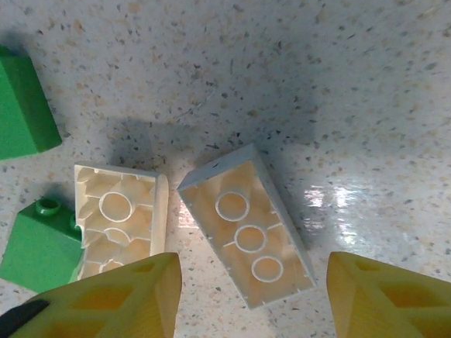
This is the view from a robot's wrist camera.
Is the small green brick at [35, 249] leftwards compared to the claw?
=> Yes
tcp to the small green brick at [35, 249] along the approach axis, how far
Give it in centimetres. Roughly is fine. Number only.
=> 3
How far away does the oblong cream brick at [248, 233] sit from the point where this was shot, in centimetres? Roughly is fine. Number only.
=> 12
